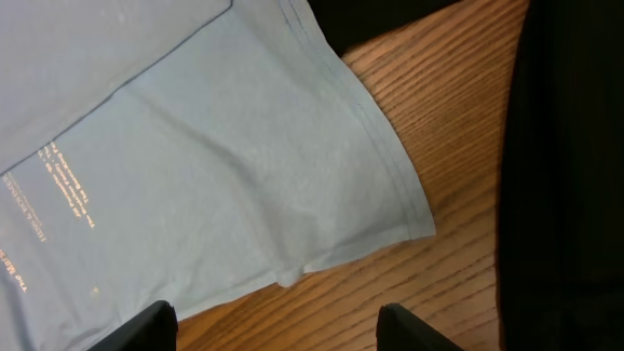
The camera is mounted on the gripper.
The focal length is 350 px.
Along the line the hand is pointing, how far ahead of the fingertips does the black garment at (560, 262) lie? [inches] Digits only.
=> 3.5
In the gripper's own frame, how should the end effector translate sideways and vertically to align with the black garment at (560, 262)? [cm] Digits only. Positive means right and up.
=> (15.9, -4.5)
